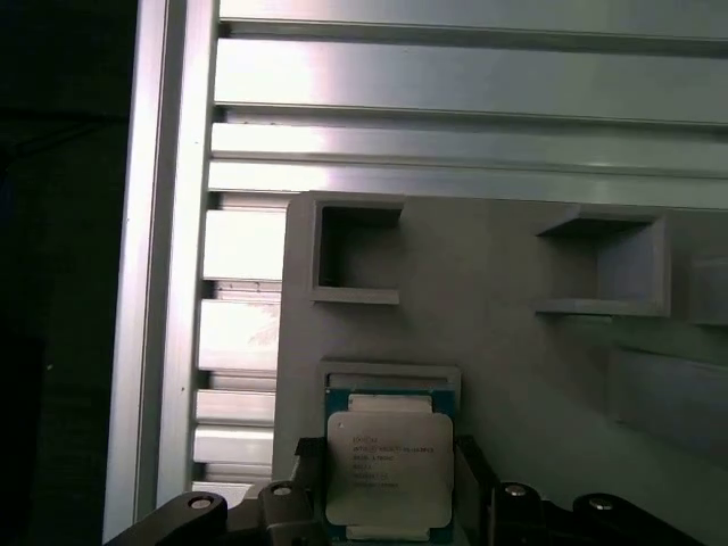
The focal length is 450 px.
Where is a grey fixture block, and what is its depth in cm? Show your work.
Pixel: (612, 250)
Edges: (556, 259), (669, 262)
Span in pixels = sqrt((669 - 556)**2 + (262 - 259)**2) = 113 px
Real span ~ 4.6 cm
Distance = focal length * real span / span in pixels = 450 * 4.6 / 113 = 18.3 cm
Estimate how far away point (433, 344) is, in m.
0.19
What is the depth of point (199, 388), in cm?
20.1
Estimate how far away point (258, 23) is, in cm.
20.7
